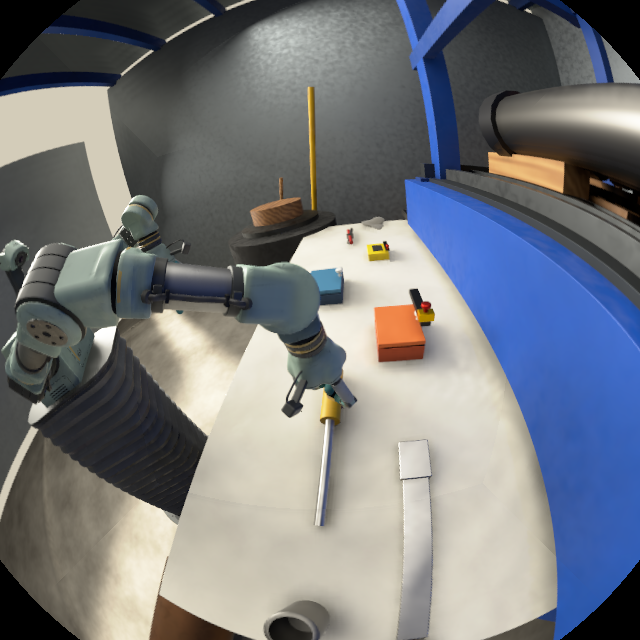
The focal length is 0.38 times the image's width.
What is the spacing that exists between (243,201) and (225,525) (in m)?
3.177

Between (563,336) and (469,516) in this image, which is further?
(469,516)

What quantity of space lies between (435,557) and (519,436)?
300 mm

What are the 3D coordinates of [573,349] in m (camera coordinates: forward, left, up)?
(0.205, -0.363, -0.042)

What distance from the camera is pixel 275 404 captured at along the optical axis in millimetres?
560

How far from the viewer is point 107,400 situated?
0.427 metres

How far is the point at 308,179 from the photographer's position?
8.216 ft

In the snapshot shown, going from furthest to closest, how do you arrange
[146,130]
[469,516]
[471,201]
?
[146,130], [471,201], [469,516]

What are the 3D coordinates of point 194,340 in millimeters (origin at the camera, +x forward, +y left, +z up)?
(2315, 1331, -217)

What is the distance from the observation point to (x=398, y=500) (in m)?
0.330

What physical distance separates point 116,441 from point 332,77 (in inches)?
131.46

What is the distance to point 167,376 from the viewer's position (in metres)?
1.922

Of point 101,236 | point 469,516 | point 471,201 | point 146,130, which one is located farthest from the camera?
point 101,236

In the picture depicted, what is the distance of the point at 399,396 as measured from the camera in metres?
0.514

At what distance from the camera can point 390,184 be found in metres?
2.424

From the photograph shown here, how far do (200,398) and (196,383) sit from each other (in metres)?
0.191

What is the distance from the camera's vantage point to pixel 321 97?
1.860m

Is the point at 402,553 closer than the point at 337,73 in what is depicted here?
Yes

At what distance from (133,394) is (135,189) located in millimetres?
3873

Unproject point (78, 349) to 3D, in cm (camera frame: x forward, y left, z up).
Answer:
(42.0, 66.3, -8.1)

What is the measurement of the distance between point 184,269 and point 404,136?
2.927 m

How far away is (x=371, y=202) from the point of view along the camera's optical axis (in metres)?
2.594

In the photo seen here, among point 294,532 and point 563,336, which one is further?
point 294,532
